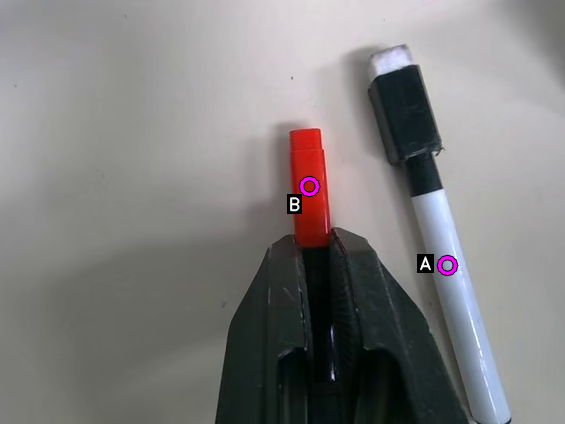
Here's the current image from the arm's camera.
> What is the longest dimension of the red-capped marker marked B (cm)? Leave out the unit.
3.4
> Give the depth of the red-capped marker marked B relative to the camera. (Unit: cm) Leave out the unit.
9.8
